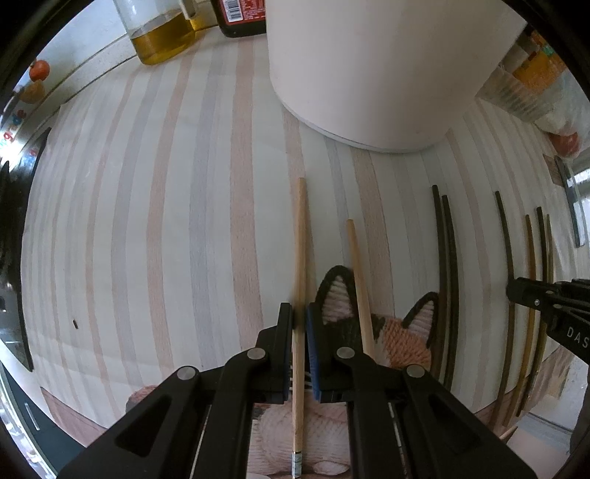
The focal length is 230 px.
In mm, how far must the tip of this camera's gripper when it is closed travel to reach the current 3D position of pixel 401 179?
105

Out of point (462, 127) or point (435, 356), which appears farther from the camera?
point (462, 127)

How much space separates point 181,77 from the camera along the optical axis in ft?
0.472

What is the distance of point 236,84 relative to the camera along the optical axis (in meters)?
0.141

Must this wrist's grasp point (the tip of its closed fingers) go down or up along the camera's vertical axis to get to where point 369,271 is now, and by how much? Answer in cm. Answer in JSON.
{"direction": "up", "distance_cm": 2.3}

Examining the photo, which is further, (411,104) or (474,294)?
(474,294)

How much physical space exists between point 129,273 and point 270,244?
10.0cm

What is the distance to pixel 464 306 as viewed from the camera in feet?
0.392

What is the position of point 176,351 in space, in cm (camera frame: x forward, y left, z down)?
(11.5, 7.4, 6.3)

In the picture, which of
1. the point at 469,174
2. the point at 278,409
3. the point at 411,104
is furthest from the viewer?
the point at 469,174

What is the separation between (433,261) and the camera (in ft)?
0.406

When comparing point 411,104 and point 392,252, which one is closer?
point 411,104

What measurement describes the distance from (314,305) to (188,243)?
0.081 m

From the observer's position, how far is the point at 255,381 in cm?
6.5

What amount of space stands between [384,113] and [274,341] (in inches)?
4.69

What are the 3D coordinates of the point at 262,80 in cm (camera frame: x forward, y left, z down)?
(14.1, 2.6, -13.4)

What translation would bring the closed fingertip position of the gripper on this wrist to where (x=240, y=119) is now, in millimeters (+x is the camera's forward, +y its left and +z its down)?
(5, 39, -125)

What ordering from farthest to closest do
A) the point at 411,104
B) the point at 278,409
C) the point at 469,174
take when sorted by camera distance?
the point at 469,174
the point at 278,409
the point at 411,104

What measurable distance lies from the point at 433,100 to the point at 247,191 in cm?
11.5

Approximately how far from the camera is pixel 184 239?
12.5cm

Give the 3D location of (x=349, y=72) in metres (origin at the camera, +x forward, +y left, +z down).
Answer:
(0.075, -0.024, -0.079)

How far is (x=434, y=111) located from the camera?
0.282 feet

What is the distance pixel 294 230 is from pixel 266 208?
0.067 feet

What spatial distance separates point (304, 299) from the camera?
11.9 cm

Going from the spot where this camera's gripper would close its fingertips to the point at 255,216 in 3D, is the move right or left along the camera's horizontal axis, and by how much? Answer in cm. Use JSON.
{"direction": "left", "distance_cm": 2.3}

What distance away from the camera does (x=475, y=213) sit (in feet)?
0.421

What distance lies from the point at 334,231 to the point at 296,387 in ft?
0.299
